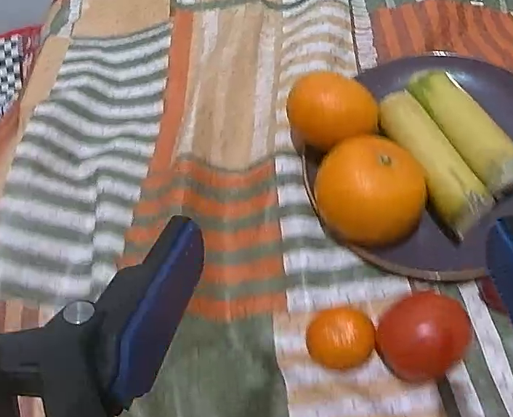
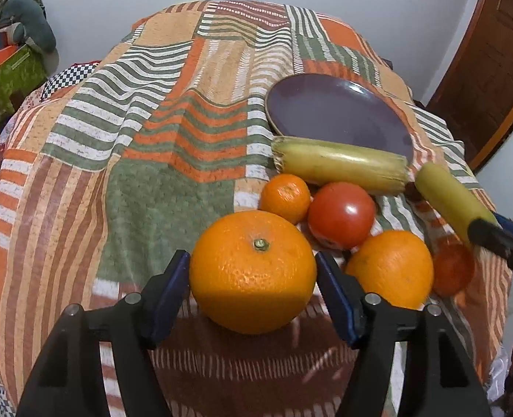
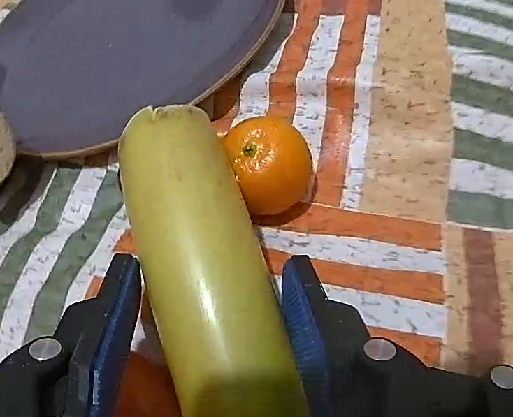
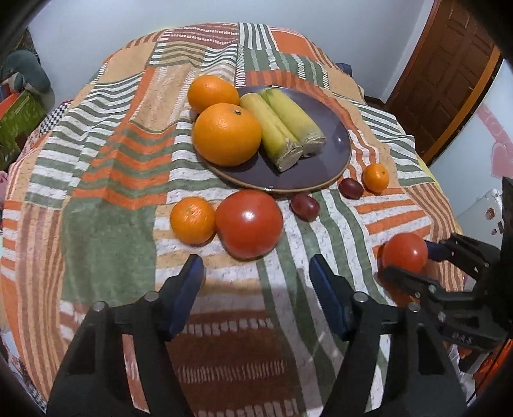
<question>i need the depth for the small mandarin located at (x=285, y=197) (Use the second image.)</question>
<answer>155 millimetres</answer>
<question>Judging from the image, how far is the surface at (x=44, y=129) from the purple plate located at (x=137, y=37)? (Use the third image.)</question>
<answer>71 millimetres</answer>
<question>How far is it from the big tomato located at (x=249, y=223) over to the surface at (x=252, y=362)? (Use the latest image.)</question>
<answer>95 millimetres</answer>
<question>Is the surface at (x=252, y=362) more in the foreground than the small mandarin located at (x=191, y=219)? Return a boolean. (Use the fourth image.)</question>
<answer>true</answer>
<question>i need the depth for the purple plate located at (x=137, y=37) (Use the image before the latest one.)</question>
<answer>213 millimetres</answer>
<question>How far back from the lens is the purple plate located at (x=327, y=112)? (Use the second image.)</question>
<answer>253 millimetres</answer>
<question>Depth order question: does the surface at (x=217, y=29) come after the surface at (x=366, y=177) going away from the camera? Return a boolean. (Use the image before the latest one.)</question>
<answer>true</answer>
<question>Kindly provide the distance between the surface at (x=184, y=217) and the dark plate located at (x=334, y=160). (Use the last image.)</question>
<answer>168 millimetres</answer>
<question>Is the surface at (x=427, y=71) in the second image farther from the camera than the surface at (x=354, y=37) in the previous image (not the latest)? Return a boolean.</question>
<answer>true</answer>
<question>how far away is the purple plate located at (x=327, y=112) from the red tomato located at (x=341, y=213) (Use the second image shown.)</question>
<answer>170 millimetres</answer>
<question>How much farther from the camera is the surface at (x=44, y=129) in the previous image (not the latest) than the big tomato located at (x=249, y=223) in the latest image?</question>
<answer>64 millimetres</answer>
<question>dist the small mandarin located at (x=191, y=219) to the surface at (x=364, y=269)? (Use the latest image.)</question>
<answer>151 millimetres</answer>
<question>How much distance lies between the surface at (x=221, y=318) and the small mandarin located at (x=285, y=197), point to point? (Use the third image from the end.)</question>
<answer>92 millimetres</answer>
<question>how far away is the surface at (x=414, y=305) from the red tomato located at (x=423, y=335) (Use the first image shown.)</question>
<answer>17 millimetres</answer>
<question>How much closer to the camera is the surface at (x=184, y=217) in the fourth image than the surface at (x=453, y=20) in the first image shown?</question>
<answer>242 millimetres</answer>
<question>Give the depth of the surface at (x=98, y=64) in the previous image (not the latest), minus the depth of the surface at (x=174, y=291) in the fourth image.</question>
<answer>131 millimetres</answer>
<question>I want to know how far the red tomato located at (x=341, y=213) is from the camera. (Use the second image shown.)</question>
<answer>138 millimetres</answer>
